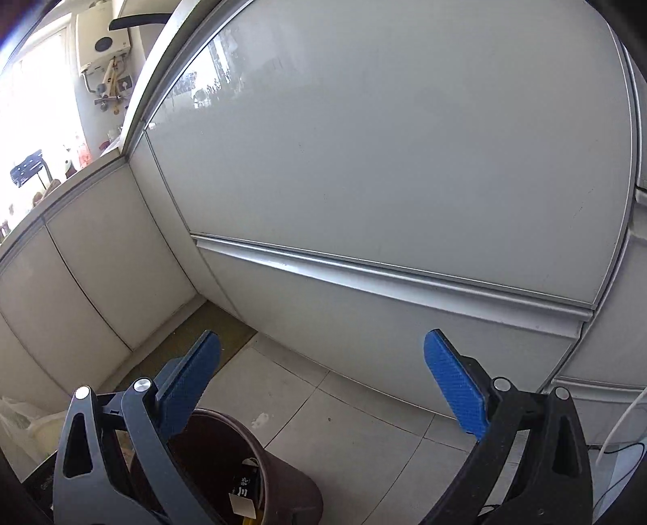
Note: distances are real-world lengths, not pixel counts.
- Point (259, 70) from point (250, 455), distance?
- about 0.601 m
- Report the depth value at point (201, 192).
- about 0.389 m
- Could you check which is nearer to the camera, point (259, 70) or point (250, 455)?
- point (259, 70)
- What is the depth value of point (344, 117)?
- about 0.167 m
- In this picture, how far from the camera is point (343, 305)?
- about 0.325 m
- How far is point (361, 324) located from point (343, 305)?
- about 0.036 m
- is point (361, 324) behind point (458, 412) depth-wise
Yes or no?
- yes
